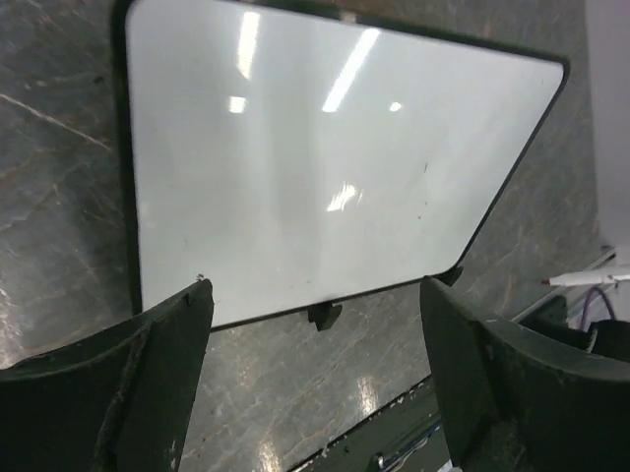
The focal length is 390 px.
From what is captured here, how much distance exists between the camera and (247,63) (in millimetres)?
169

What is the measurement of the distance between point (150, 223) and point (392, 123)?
14.8 centimetres

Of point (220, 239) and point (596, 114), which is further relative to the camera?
point (596, 114)

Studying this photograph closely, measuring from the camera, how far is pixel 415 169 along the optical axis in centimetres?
26.7

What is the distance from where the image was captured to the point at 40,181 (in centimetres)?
22.7

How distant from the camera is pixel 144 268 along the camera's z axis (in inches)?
8.30

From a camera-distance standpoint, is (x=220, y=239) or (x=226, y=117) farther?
(x=220, y=239)

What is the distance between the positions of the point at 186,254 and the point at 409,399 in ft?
1.009

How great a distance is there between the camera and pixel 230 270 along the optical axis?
0.800 ft

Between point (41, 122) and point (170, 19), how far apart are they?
13.7cm

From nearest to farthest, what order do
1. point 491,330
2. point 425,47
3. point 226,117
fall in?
point 491,330, point 226,117, point 425,47

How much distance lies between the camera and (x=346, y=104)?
0.207 metres

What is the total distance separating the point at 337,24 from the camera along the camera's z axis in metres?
0.177

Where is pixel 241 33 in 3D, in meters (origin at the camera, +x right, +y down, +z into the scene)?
(-0.033, -0.085, 0.160)

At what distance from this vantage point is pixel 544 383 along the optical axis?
0.064 m

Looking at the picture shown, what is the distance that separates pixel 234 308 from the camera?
0.878 feet

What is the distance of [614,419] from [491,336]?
34 mm

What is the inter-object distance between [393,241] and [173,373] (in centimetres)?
23.0

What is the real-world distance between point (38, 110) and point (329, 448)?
1.145ft

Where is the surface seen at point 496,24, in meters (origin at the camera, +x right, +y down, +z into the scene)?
(0.214, -0.260, 0.466)

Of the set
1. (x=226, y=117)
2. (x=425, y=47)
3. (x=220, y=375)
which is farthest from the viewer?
(x=220, y=375)

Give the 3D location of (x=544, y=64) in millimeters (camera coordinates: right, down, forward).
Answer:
(154, -119, 263)

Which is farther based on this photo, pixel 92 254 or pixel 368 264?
pixel 368 264
